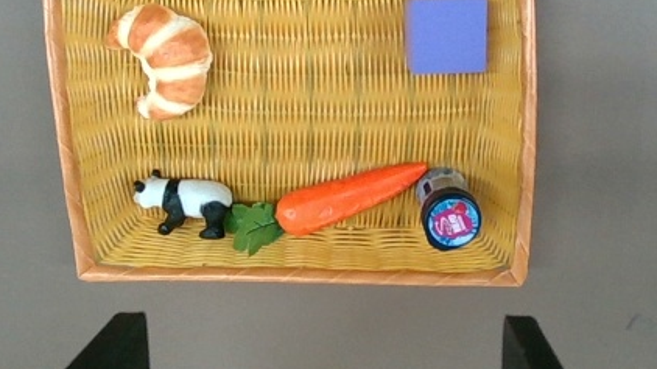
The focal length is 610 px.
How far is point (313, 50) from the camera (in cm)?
54.9
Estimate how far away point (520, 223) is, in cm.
51.2
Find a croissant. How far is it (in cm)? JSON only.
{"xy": [168, 45], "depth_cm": 50.1}
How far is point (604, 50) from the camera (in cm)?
55.3
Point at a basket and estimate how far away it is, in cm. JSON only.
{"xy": [315, 100], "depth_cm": 55.7}
